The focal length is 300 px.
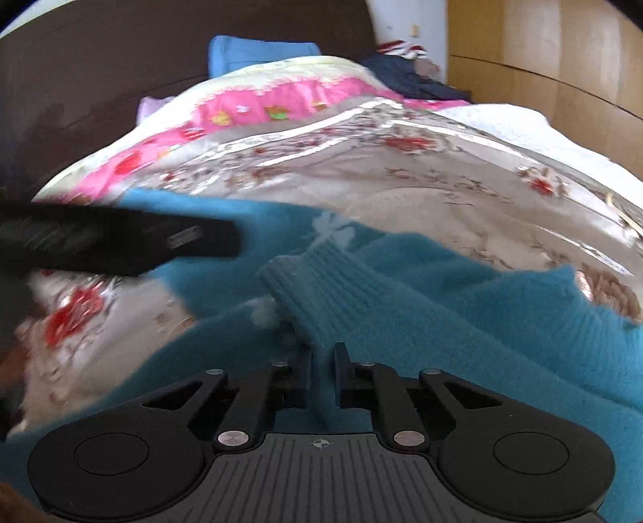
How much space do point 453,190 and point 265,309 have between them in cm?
32.2

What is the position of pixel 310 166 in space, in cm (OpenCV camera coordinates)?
(-1.8, -16.9, 42.8)

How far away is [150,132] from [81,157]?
0.279m

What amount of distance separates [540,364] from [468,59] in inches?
87.05

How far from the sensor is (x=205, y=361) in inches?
6.03

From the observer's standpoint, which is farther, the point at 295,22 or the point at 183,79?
the point at 295,22

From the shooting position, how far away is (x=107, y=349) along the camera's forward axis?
0.187m

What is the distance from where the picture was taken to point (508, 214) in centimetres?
30.9

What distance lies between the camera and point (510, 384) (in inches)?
4.69

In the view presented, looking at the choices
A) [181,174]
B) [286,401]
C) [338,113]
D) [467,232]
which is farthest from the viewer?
[338,113]

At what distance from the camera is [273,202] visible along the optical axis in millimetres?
298

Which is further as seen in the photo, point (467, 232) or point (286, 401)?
point (467, 232)

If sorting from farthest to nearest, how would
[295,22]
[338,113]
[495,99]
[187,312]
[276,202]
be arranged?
1. [495,99]
2. [295,22]
3. [338,113]
4. [276,202]
5. [187,312]

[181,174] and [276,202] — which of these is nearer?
[276,202]

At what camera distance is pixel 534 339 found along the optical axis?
0.165 metres

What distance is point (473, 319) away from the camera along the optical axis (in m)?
0.183

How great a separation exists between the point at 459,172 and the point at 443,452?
459 millimetres

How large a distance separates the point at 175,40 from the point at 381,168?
0.767 m

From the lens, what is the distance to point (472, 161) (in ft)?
1.468

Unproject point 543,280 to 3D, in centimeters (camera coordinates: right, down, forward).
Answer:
(16.9, 0.1, 18.5)

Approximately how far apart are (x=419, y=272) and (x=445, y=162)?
32.8 centimetres

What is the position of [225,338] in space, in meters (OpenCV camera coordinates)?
(-0.055, 0.033, 0.162)

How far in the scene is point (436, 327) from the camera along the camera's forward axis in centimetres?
14.2
